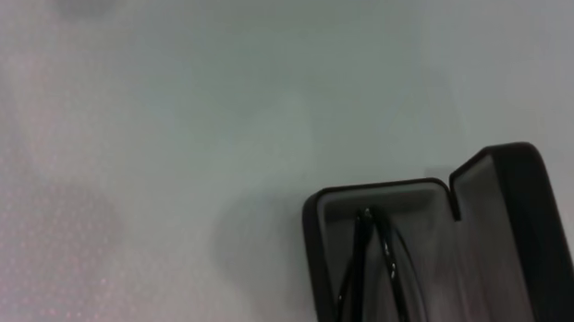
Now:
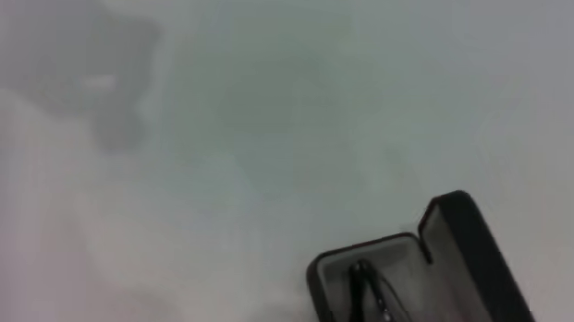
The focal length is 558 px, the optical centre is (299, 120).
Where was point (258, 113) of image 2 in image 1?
[275, 14]
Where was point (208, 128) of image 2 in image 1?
[210, 24]
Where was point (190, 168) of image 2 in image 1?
[181, 70]
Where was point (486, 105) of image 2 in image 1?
[551, 48]
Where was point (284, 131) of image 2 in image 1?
[304, 43]
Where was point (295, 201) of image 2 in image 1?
[304, 131]
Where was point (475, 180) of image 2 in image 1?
[522, 136]
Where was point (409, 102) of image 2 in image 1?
[462, 31]
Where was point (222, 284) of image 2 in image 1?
[200, 219]
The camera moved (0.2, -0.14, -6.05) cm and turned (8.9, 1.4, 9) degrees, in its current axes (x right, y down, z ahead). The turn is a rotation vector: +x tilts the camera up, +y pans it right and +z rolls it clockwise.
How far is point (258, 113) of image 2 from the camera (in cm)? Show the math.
In image 1: (275, 14)
Lens distortion: small
Corrected for the turn = (275, 14) rotated by (-8.9, -1.4, -9) degrees = (253, 107)
Parallax in y = 107 − 113 = -6 px, too small to triangulate
Depth by eye ≈ 32.4 cm
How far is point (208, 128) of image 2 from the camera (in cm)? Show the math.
In image 1: (210, 24)
Lens distortion: small
Corrected for the turn = (210, 24) rotated by (-8.9, -1.4, -9) degrees = (190, 127)
Parallax in x = 190 − 208 = -18 px
Pixels from centre = 190 − 299 = -109 px
Depth = (focal length × move right − pixels from centre × move ahead) ÷ parallax = (558 × 0.2 − (-109) × (-6.05)) ÷ (-18) = (111.6 − 659.45) ÷ (-18) = -547.85 ÷ (-18) = 30.4 cm
